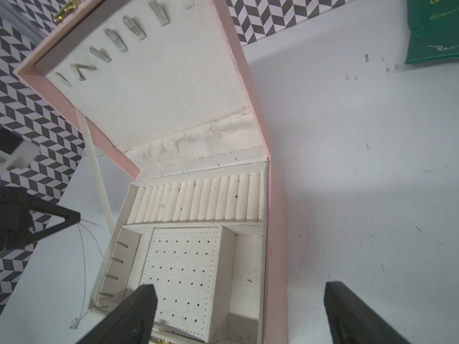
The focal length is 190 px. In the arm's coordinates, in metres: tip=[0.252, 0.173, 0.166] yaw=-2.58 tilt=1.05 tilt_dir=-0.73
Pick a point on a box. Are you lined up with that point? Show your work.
Box: pixel (139, 68)
Spot straight below the gripper: (278, 292)
Offset right in the picture ≈ -0.086 m
Offset up in the picture ≈ 0.183 m
Picture right, in the arm's axes = (cos(yaw), sin(yaw)) = (cos(-2.58), sin(-2.58)) = (-0.846, -0.533)
Picture up, in the arm's axes = (-sin(yaw), cos(yaw)) = (0.533, -0.846)
Move = offset right · picture right + offset up · picture up = -0.086 · (-0.846, -0.533) + 0.183 · (0.533, -0.846) = (0.170, -0.109) m
Goal = tip + move = (0.252, 0.173) + (0.170, -0.109) = (0.422, 0.064) m
Length of the move = √(0.170² + (-0.109)²) = 0.202 m
Lined up (within 0.02 m)? 0.202 ≥ 0.02, so no
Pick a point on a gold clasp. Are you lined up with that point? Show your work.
Gold clasp: pixel (72, 8)
Spot straight below the gripper: (278, 292)
Offset right in the picture ≈ -0.096 m
Offset up in the picture ≈ 0.178 m
Picture right, in the arm's axes = (cos(yaw), sin(yaw)) = (cos(-2.58), sin(-2.58)) = (-0.846, -0.533)
Picture up, in the arm's axes = (-sin(yaw), cos(yaw)) = (0.533, -0.846)
Move = offset right · picture right + offset up · picture up = -0.096 · (-0.846, -0.533) + 0.178 · (0.533, -0.846) = (0.176, -0.099) m
Goal = tip + move = (0.252, 0.173) + (0.176, -0.099) = (0.428, 0.074) m
Length of the move = √(0.176² + (-0.099)²) = 0.202 m
Lined up (within 0.02 m)? 0.202 ≥ 0.02, so no
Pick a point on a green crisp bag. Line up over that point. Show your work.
Green crisp bag: pixel (449, 23)
Spot straight below the gripper: (278, 292)
Offset right in the picture ≈ 0.251 m
Offset up in the picture ≈ 0.285 m
Picture right, in the arm's axes = (cos(yaw), sin(yaw)) = (cos(-2.58), sin(-2.58)) = (-0.846, -0.533)
Picture up, in the arm's axes = (-sin(yaw), cos(yaw)) = (0.533, -0.846)
Move = offset right · picture right + offset up · picture up = 0.251 · (-0.846, -0.533) + 0.285 · (0.533, -0.846) = (-0.060, -0.375) m
Goal = tip + move = (0.252, 0.173) + (-0.060, -0.375) = (0.192, -0.202) m
Length of the move = √((-0.060)² + (-0.375)²) = 0.380 m
Lined up already (within 0.02 m)? 0.380 ≥ 0.02, so no
